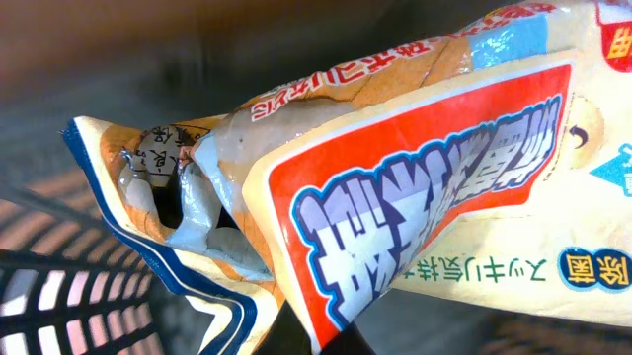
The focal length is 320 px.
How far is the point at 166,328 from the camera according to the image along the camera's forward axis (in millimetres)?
305

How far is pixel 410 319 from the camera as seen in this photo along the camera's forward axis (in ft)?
1.145

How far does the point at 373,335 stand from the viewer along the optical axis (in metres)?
0.340

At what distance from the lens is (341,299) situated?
7.4 centimetres

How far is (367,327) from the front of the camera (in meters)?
0.342
